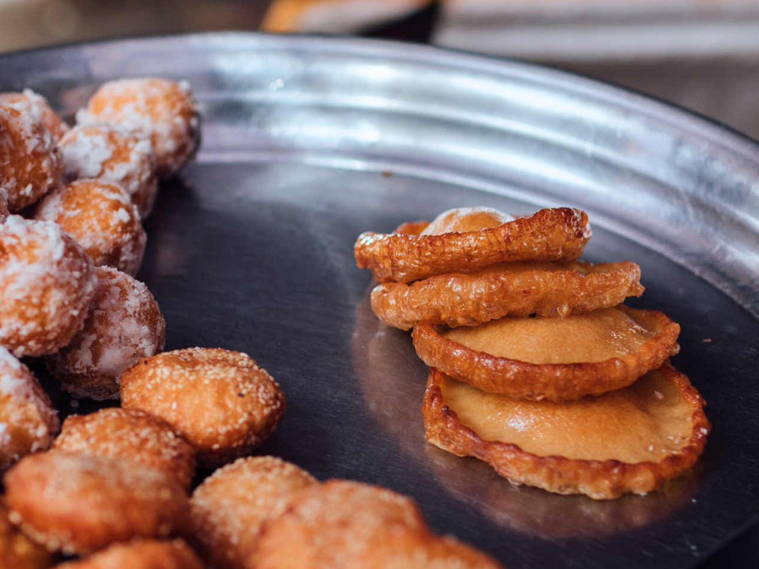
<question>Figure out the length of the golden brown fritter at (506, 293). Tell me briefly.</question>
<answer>At full length, the golden brown fritter at (506, 293) measures close to 8.7cm.</answer>
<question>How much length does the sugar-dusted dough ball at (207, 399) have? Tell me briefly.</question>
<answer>The estimate for the length of the sugar-dusted dough ball at (207, 399) is 4.9cm.</answer>
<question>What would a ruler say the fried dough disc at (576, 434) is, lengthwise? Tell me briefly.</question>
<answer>Tip to tip, the fried dough disc at (576, 434) measures about 8.8cm.</answer>
